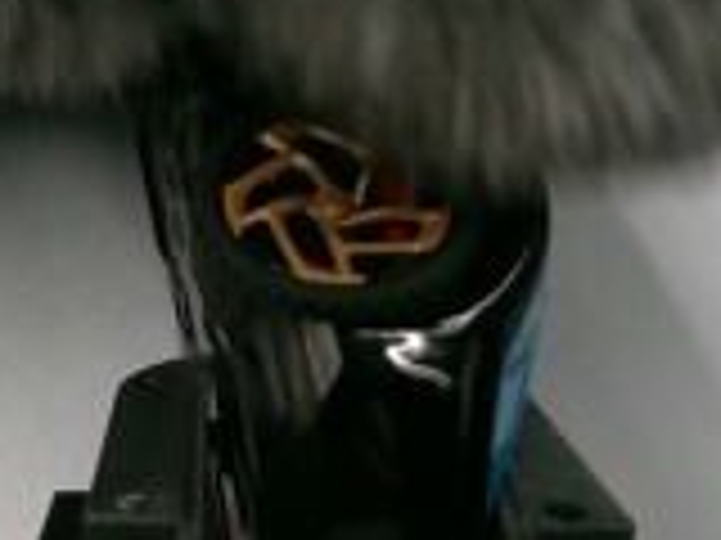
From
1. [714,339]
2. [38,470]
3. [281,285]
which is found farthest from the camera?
[714,339]

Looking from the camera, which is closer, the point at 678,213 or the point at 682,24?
the point at 682,24

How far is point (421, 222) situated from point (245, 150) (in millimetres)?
14

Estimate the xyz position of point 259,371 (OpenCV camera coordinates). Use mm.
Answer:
(-7, 7, 68)

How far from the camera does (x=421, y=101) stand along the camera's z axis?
6.7 cm

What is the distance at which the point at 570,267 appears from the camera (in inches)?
6.22

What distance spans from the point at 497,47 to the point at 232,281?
0.98 inches

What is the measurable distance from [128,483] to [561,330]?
3.61 inches

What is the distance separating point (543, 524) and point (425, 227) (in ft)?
0.073

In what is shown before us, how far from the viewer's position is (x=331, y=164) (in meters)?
0.071

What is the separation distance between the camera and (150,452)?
0.076 meters

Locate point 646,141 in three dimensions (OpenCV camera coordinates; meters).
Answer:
(0.019, -0.009, 0.073)

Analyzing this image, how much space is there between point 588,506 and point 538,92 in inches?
1.17

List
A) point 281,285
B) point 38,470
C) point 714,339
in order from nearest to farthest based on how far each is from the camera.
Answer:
point 281,285 → point 38,470 → point 714,339

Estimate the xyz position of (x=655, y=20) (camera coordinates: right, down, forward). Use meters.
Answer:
(0.020, -0.017, 0.073)

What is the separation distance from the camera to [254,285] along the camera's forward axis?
6.6cm

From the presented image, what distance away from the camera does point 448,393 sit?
6.8cm

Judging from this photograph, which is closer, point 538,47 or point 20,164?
point 538,47

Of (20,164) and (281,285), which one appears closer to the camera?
(281,285)

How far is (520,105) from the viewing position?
7.2 centimetres

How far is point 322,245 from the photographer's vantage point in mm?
68

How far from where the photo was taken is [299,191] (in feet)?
0.234

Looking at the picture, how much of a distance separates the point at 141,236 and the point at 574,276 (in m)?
0.068
